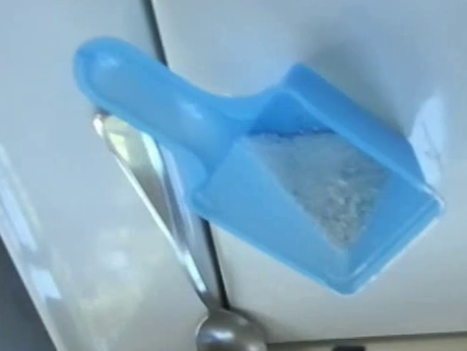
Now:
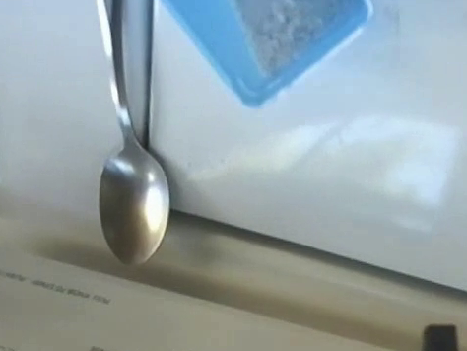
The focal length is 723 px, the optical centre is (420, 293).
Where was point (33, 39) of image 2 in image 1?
[100, 260]
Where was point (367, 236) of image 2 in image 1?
[445, 315]
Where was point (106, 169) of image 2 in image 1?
[203, 339]
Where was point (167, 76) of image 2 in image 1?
[235, 253]
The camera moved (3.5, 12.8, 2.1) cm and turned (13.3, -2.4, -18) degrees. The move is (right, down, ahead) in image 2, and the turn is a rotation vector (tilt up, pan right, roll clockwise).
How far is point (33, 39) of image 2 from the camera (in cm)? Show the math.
Match in image 1: (100, 260)
Lens distortion: small
Corrected for the turn = (100, 260) rotated by (-13.3, 2.4, 18) degrees = (134, 334)
Shift in y = 334 - 39 = 295 px
Pixels from centre = 334 - 293 = 41 px
Depth = (focal length × move down - pixels from centre × move ahead) / shift = (723 × 12.8 - 41 × 2.1) / 295 = (9254.4 - 86.1) / 295 = 9168.3 / 295 = 31.1 cm
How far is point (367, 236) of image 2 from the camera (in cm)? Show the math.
Match in image 1: (445, 315)
Lens distortion: small
Corrected for the turn = (445, 315) rotated by (-13.3, 2.4, 18) degrees = (441, 497)
Shift in y = 497 - 236 = 261 px
Pixels from centre = 497 - 293 = 204 px
Depth = (focal length × move down - pixels from centre × move ahead) / shift = (723 × 12.8 - 204 × 2.1) / 261 = (9254.4 - 428.4) / 261 = 8826 / 261 = 33.8 cm
